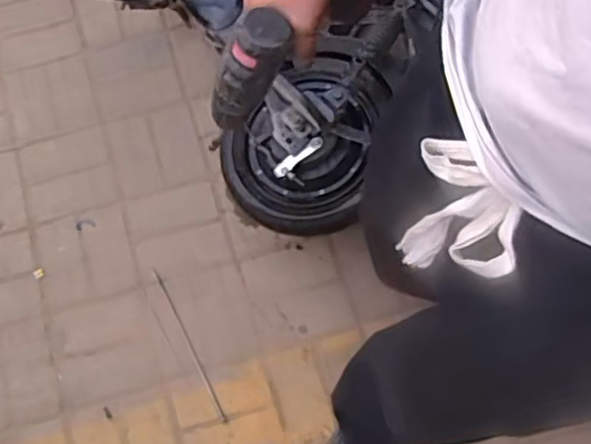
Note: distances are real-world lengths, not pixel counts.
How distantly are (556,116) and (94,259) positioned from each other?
1083mm

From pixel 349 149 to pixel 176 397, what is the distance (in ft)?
1.846

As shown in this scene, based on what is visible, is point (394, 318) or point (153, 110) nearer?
point (394, 318)

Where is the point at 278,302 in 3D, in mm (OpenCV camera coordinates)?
(-35, 161, 1258)

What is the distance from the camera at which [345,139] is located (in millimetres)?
1134

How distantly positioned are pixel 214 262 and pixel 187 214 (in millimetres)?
118

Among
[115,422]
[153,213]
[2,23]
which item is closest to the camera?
[115,422]

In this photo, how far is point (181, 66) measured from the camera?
4.551 ft

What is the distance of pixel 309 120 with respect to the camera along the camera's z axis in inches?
42.90

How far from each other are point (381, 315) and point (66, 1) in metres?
1.006

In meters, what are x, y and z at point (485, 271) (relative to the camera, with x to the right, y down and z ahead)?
(0.137, 0.036, 0.469)

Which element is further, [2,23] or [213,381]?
[2,23]

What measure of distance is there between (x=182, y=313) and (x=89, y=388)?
0.741ft

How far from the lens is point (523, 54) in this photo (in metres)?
0.338

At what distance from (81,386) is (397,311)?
2.057 feet

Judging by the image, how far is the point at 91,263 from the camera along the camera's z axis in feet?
4.103

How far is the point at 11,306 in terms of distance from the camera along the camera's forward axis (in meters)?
1.218

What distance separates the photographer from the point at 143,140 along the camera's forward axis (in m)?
1.359

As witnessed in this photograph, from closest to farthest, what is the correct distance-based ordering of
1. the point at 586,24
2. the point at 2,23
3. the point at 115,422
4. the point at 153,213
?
the point at 586,24, the point at 115,422, the point at 153,213, the point at 2,23

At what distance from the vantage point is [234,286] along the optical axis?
1268 millimetres

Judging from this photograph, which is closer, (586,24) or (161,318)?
(586,24)

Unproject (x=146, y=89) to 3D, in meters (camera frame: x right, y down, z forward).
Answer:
(-0.332, -0.295, 1.385)

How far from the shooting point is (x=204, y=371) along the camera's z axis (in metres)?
1.203
